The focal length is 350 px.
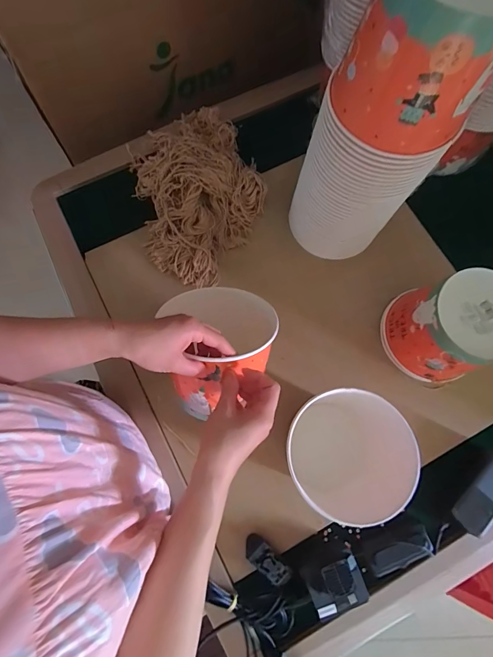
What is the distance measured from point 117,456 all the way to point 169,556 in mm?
109

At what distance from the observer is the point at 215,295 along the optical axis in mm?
517

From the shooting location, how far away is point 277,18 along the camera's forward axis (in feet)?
2.401

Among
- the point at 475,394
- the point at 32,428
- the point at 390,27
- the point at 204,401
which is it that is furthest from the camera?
the point at 475,394

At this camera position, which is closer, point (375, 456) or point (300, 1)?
point (375, 456)

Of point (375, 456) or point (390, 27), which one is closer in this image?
point (390, 27)

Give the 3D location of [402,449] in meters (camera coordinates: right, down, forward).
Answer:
(0.238, 0.184, 0.559)

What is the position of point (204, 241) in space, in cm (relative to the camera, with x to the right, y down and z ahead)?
(-7.6, -15.7, 62.0)

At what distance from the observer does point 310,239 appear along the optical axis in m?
0.619

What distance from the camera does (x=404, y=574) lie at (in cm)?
54.6

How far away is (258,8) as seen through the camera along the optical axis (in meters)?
0.708

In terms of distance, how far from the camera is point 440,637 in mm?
1225

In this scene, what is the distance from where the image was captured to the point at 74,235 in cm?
72.0

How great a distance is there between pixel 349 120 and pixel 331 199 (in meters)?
0.140

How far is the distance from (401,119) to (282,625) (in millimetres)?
663

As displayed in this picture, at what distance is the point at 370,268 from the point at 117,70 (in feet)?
2.039

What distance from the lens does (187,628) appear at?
1.026ft

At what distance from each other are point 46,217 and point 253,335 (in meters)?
0.503

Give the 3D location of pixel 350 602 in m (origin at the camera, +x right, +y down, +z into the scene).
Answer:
(0.141, 0.375, 0.499)

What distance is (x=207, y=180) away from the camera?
58.7 cm

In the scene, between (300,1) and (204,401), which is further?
(300,1)

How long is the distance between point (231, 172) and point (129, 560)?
1.855ft

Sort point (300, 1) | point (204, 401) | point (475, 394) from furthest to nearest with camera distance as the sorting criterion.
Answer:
1. point (300, 1)
2. point (475, 394)
3. point (204, 401)
